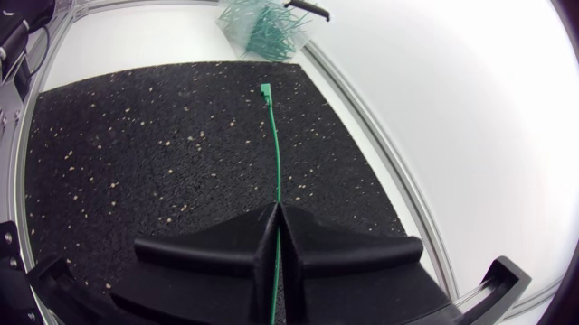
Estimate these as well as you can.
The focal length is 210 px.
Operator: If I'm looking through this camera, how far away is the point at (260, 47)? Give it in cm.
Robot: Somewhere near 39.8 centimetres.
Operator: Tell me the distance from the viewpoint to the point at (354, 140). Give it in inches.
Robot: The depth is 16.7 inches.
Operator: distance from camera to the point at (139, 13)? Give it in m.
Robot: Approximately 0.355 metres.
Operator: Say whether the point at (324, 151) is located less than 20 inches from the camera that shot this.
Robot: Yes.
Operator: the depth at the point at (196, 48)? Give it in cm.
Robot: I'd estimate 37.1 centimetres.
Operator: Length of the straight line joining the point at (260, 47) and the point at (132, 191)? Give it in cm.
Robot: Estimated: 36.4 centimetres.
